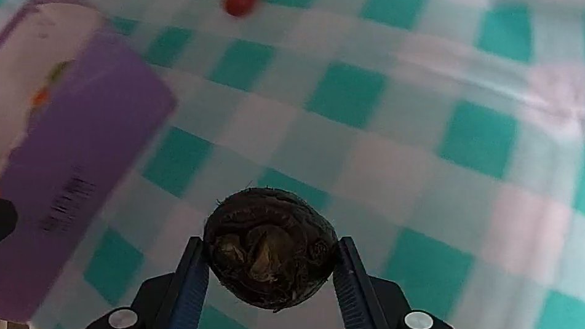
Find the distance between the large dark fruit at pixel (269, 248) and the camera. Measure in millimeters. around 101 mm
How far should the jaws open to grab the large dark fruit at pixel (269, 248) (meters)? around 0.04 m
